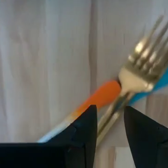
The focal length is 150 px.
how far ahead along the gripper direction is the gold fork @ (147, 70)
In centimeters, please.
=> 2.3 centimeters
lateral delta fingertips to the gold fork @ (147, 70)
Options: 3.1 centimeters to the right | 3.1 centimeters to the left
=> 3.1 centimeters to the right
